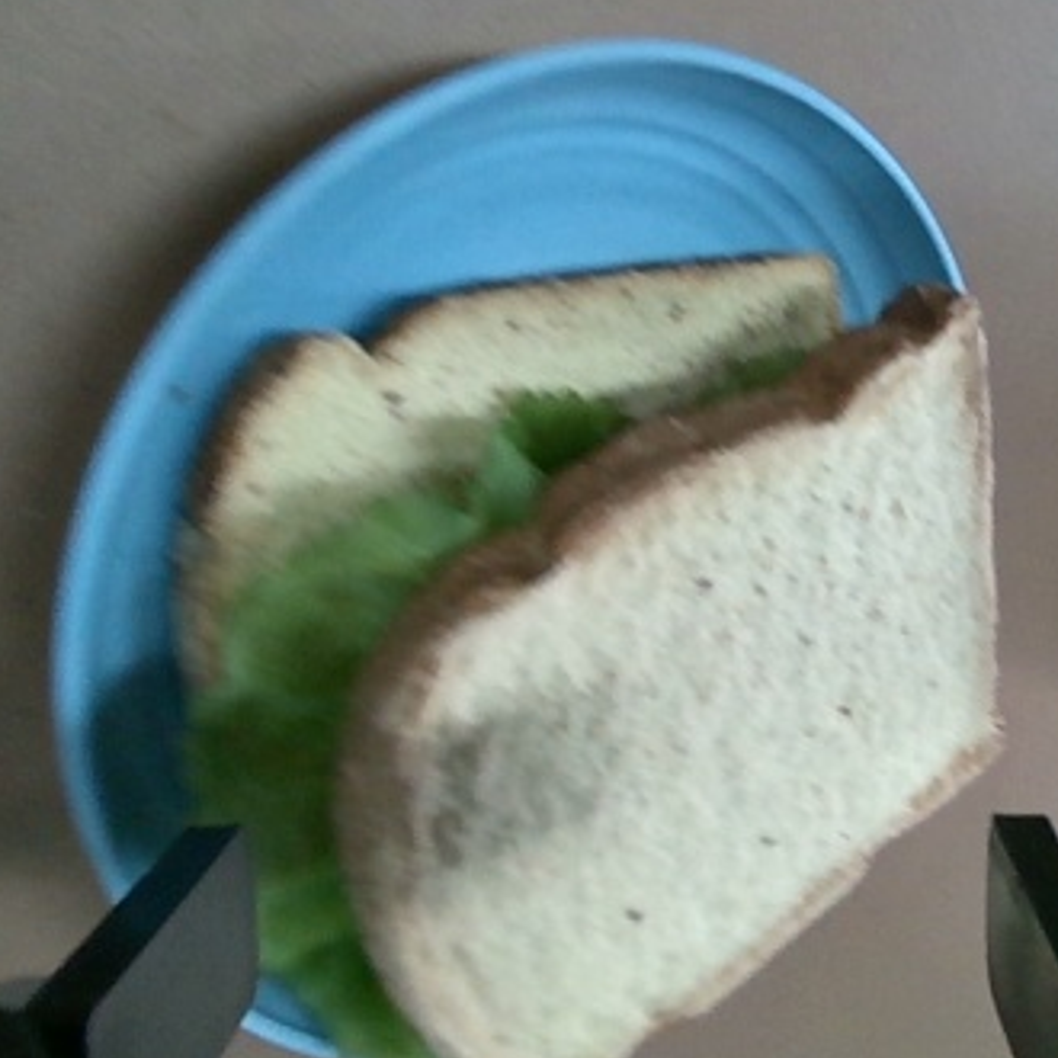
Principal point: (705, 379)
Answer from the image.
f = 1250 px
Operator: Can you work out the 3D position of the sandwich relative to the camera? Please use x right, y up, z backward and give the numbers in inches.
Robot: (-0.8, -1.4, -7.9)
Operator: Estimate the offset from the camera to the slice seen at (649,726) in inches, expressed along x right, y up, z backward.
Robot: (-0.4, -2.3, -8.4)
